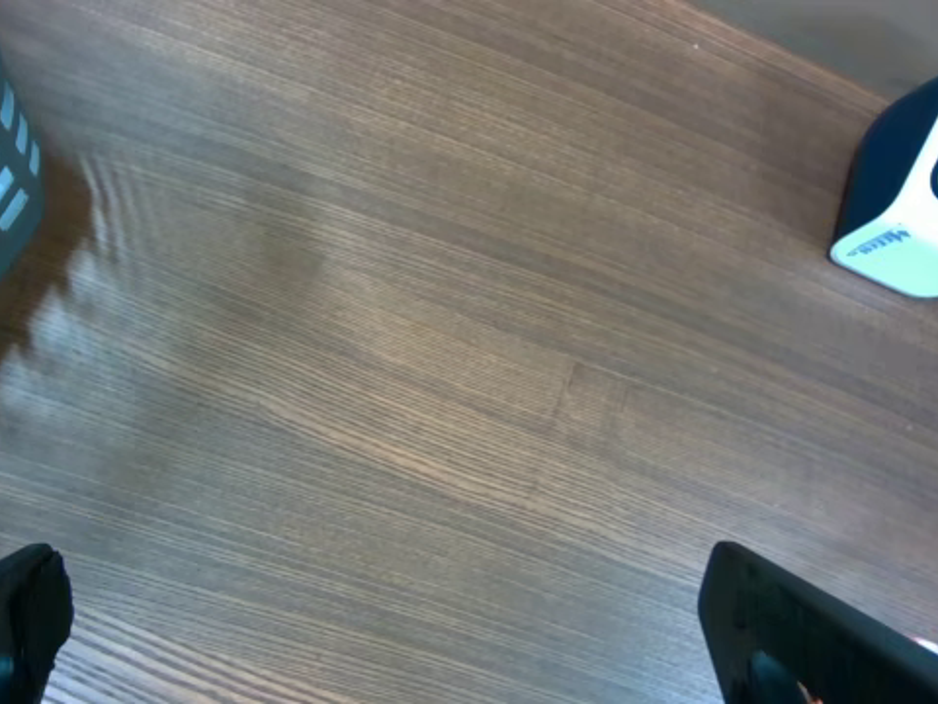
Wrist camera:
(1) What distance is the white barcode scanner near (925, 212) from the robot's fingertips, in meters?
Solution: I estimate 0.438 m.
